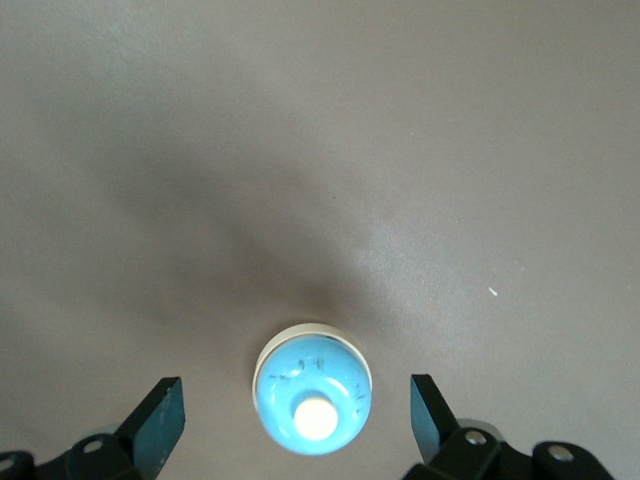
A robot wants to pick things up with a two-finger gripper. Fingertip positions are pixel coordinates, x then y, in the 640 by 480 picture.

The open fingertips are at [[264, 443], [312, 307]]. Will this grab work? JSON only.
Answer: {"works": true}

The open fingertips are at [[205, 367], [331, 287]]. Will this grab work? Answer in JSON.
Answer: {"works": false, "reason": "misses"}

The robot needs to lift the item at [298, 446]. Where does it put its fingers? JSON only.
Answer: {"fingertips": [[238, 385], [387, 379]]}

